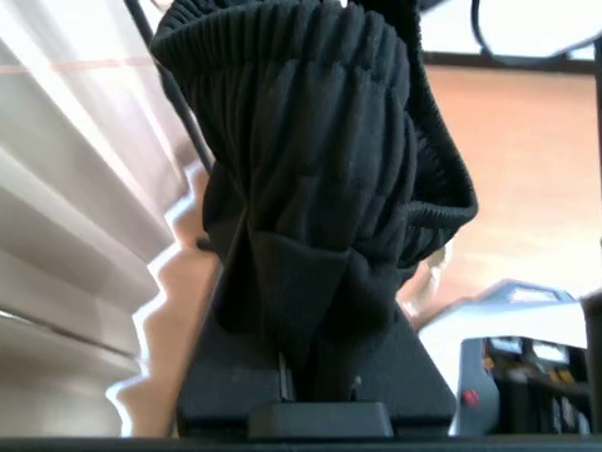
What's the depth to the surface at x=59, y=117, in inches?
About 32.2 inches.
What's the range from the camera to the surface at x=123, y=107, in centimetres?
Approximately 107.0 centimetres.
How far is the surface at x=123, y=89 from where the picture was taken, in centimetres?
The surface at x=123, y=89 sits about 104.2 centimetres away.
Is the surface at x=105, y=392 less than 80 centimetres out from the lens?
nope
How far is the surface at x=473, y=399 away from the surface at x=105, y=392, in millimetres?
The distance is about 1035 millimetres.
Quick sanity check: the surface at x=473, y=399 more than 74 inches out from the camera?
nope
